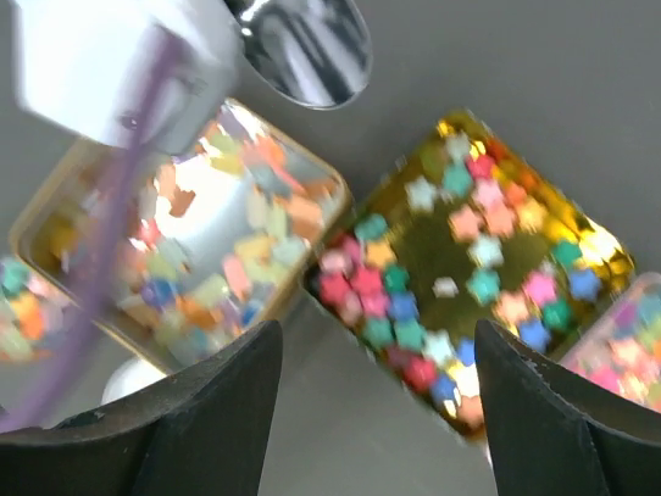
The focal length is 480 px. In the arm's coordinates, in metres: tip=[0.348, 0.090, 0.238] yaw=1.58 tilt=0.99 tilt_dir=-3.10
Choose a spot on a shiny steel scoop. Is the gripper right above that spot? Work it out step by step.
Shiny steel scoop: pixel (305, 33)
Where the gripper would land: (392, 326)
Offset right in the image ≈ -0.035 m
Offset up in the image ≈ 0.126 m
Image right, in the arm's axes = (cos(yaw), sin(yaw)) = (cos(1.58), sin(1.58)) = (-0.009, 1.000)
Image up, in the arm's axes = (-sin(yaw), cos(yaw)) = (-1.000, -0.009)
Move = offset right × image right + offset up × image up = -0.035 × (-0.009, 1.000) + 0.126 × (-1.000, -0.009) = (-0.126, -0.036) m
New position = tip + move = (0.348, 0.090) + (-0.126, -0.036) = (0.222, 0.054) m
Length of the move = √((-0.126)² + (-0.036)²) = 0.131 m
Lined up (within 0.02 m)? 0.131 ≥ 0.02, so no
